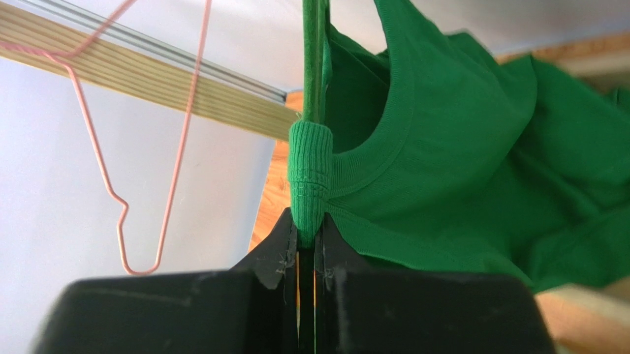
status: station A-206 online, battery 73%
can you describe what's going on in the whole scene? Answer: a black gripper is closed around part of a green fabric item, with the rest of it spreading off to one side. the view looks tilted, with a white surface and a wooden bar running diagonally behind. some pinkish wire also hangs into view.
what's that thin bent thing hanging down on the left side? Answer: it looks like part of a pink wire clothes hanger.
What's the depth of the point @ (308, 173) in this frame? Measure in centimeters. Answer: 11.7
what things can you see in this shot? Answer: there's a green piece of clothing, a pink wire hanger, a pale wooden bar, a white surface and the black gripper.
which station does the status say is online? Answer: the station is A-206.
